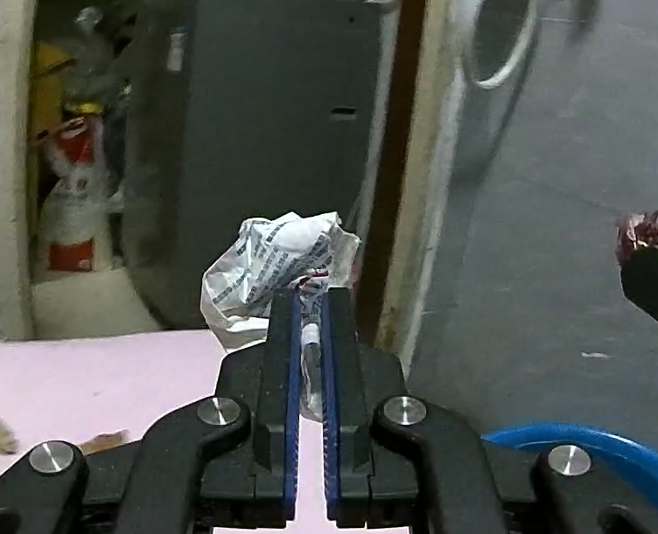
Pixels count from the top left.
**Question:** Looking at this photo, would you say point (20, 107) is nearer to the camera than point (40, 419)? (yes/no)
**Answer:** No

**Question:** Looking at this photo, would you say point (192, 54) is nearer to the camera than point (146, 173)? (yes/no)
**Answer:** Yes

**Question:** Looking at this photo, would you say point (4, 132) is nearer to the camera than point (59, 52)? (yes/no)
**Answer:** Yes

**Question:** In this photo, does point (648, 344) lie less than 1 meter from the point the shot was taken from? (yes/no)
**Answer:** Yes

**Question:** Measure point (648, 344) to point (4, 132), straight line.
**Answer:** 0.981 meters

